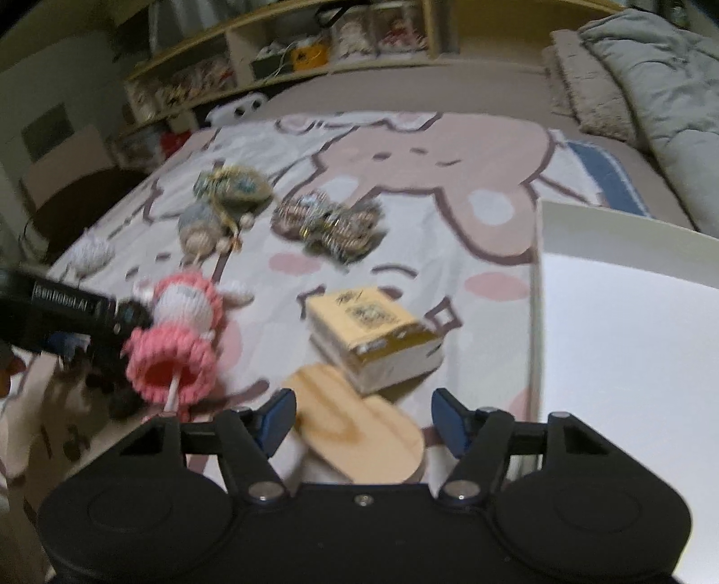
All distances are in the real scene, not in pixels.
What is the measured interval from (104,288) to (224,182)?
0.193 m

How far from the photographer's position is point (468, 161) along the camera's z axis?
0.363 metres

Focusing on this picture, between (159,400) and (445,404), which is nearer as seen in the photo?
(445,404)

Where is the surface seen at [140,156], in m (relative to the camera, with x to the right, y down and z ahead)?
(-1.222, -0.840, 1.353)

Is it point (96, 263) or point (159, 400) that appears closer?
point (159, 400)

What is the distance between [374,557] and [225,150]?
61.4 cm

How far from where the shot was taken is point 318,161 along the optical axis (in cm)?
40.9

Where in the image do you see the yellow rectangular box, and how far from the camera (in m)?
(375, 333), 0.181 m

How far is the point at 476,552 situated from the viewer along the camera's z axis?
40mm

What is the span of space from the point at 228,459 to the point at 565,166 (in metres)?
0.423

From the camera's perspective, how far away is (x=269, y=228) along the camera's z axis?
12.64 inches

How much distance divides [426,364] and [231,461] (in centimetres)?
14.1

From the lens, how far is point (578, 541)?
0.118 feet

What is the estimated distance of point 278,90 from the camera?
0.995 m

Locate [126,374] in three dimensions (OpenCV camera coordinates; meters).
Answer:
(-0.156, 0.040, 0.173)

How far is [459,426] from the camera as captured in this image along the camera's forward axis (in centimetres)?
10.2

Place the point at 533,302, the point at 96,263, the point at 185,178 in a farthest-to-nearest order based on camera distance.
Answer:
1. the point at 185,178
2. the point at 96,263
3. the point at 533,302

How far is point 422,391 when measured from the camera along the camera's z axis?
19.0 centimetres
